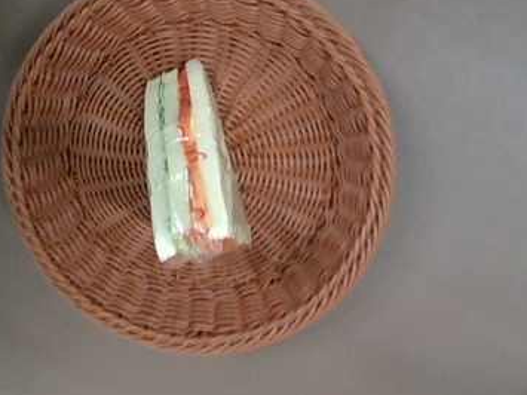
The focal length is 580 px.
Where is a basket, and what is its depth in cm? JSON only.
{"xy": [61, 226], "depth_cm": 46.6}
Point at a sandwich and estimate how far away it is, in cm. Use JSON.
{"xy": [192, 170], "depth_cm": 37.1}
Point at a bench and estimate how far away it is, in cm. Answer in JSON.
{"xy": [521, 2], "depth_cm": 42.2}
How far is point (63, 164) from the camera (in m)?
0.468
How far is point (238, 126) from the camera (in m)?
0.445
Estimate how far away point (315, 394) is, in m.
0.514
